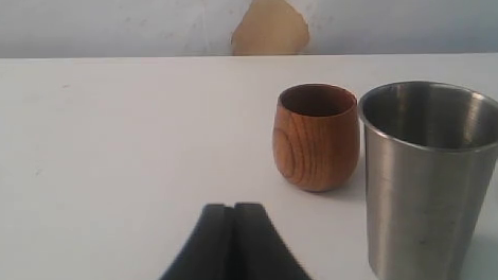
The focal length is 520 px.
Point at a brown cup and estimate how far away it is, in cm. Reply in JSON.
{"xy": [316, 132], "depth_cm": 40.4}
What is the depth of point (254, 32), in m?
0.739
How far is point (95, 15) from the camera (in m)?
0.738
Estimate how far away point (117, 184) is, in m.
0.463
